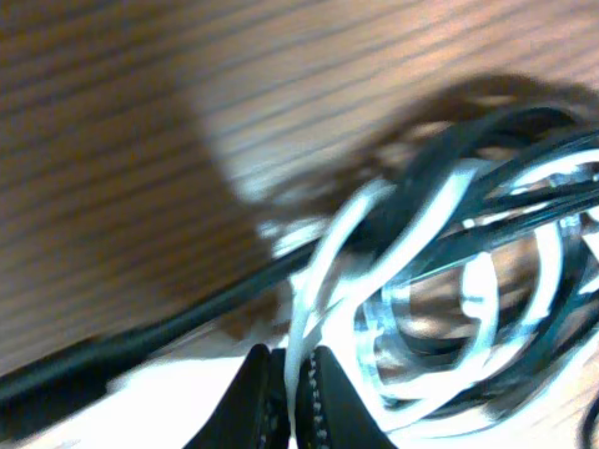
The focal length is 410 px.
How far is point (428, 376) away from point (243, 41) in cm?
9.5

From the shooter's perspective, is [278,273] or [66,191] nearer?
[66,191]

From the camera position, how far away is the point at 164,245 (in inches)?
3.23

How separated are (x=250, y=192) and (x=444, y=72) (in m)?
0.05

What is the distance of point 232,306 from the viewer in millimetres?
94

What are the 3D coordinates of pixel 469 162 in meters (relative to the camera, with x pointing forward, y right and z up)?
(0.093, 0.039, 0.014)

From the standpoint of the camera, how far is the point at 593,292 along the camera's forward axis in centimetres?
12.6

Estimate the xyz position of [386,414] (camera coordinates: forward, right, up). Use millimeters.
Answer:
(112, 24, -53)

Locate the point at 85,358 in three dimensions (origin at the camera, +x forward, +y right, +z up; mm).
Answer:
(85, -46, -29)

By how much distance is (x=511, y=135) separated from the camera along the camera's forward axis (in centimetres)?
9.9

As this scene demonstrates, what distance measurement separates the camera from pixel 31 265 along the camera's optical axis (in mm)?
74

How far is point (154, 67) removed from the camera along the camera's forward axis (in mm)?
69

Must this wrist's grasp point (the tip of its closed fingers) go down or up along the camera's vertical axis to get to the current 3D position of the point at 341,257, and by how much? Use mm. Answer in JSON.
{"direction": "up", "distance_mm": 26}

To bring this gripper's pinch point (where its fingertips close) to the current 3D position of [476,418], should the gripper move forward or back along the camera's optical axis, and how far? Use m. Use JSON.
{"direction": "forward", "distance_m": 0.048}

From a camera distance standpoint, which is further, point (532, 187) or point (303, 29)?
point (532, 187)

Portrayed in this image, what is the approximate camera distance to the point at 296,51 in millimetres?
76

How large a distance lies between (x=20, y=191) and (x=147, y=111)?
0.084 ft

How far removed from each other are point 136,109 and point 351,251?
0.176ft

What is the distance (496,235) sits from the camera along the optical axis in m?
0.10

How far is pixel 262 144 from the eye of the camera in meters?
0.08

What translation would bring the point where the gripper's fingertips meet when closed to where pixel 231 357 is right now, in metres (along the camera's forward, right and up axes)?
(0.005, -0.015, 0.001)

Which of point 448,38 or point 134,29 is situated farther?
point 448,38

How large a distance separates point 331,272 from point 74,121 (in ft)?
0.20

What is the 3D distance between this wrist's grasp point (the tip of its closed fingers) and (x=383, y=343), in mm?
25

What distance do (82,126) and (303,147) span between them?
0.04 meters
